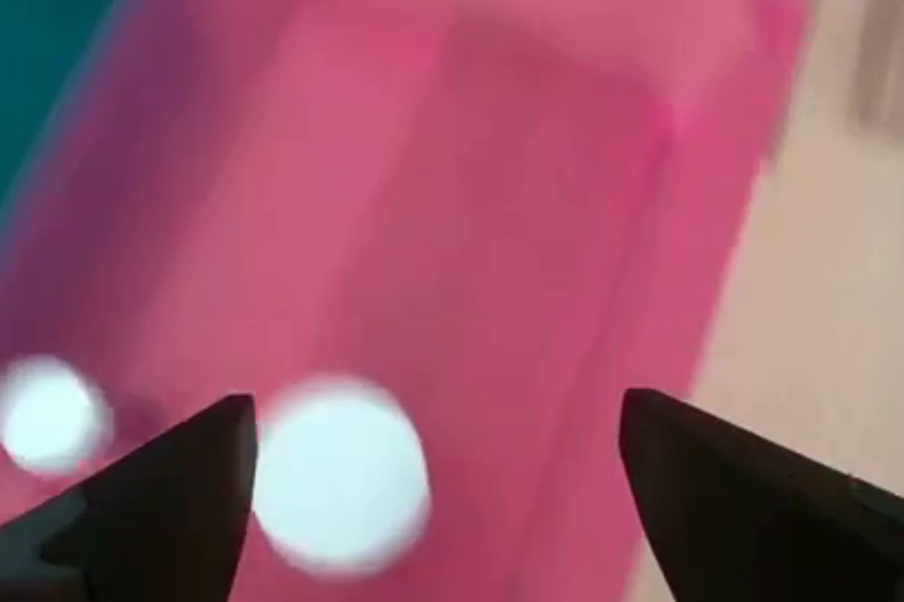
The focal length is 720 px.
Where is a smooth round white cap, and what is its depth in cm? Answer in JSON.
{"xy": [47, 412], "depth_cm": 18.5}
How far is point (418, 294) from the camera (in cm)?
26.0
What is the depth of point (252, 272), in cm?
26.2
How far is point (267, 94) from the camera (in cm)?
27.5
